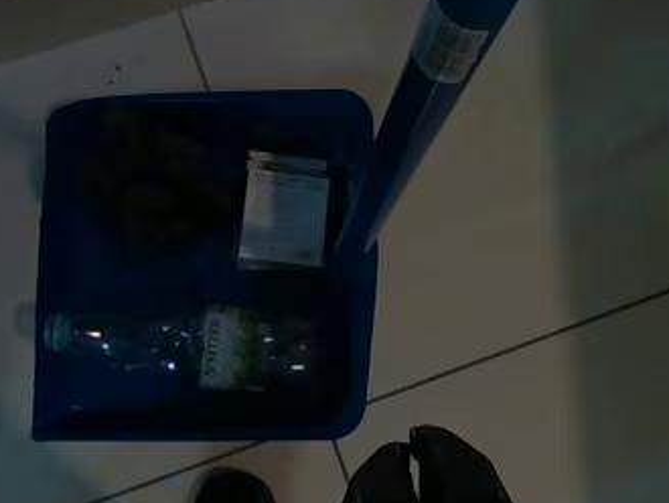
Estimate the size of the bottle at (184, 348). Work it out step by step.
Real size ≈ 20.0 cm
Edge pixels: (47, 348), (315, 348)
Size in pixels = 315 − 47 = 268 px
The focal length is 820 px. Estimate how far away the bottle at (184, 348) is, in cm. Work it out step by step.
Depth = focal length × real size / size in pixels = 820 × 20.0 / 268 = 61.2 cm
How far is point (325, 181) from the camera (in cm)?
65.4
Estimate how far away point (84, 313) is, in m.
0.650
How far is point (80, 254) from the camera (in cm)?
65.7
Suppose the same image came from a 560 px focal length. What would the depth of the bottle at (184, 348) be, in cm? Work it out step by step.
Depth = focal length × real size / size in pixels = 560 × 20.0 / 268 = 41.8 cm
